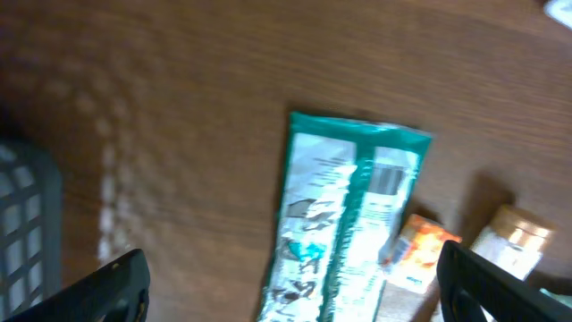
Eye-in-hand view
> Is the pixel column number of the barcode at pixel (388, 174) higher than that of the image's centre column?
yes
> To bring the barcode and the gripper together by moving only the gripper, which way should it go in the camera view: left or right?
right
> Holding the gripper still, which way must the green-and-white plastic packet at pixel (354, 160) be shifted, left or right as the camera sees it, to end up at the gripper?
left
